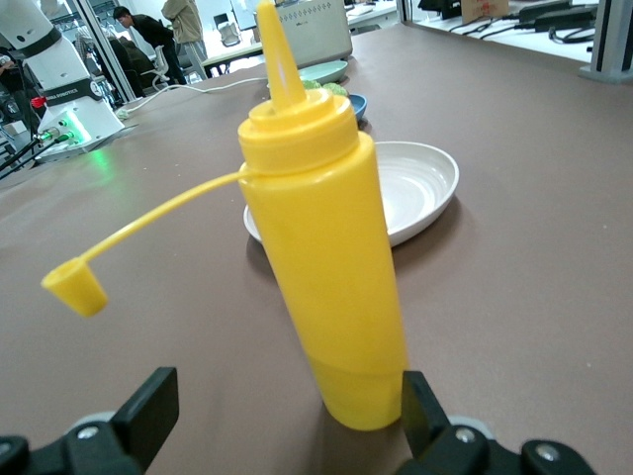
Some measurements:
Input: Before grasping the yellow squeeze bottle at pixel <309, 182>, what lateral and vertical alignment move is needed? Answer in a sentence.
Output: In the wrist camera view, aligning the jaws with the yellow squeeze bottle at pixel <309, 182> takes a move of 0.8 centimeters to the right and 8.2 centimeters up.
